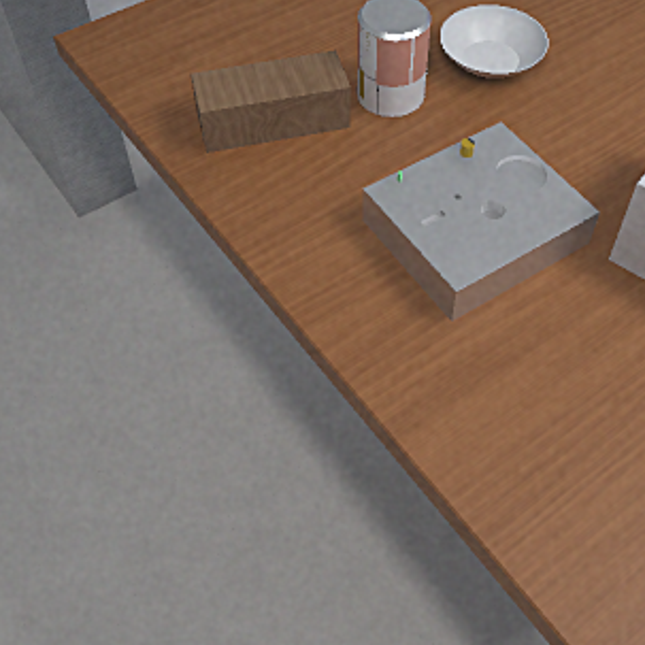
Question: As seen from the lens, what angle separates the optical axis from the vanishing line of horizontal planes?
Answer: About 56 deg

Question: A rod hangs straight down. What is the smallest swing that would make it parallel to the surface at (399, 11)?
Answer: About 90 deg

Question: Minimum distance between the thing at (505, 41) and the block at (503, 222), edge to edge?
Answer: About 9 cm

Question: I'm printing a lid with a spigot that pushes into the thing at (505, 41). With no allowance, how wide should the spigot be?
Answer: About 12 cm

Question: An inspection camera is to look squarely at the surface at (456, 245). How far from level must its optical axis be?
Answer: About 90 deg

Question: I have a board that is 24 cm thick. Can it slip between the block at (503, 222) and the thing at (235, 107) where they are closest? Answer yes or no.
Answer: No

